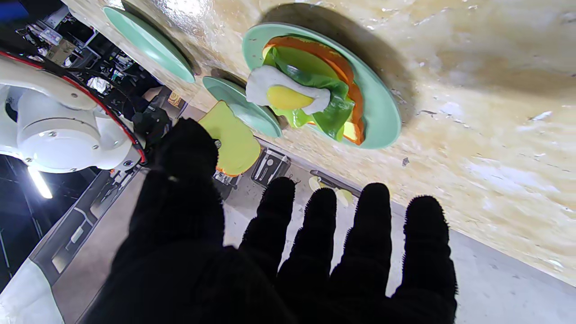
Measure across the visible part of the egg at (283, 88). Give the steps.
Actual size ~ 7.7 cm
Edges: (247, 81), (330, 98)
Apparent size = sqrt((330 - 247)**2 + (98 - 81)**2) = 85 px
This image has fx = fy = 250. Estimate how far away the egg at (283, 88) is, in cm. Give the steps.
Distance = focal length * actual size / apparent size = 250 * 7.7 / 85 = 22.6 cm
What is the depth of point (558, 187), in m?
0.197
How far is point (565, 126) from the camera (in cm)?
14.6
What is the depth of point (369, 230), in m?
0.118
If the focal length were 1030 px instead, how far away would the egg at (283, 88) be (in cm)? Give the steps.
Distance = focal length * actual size / apparent size = 1030 * 7.7 / 85 = 93.3 cm
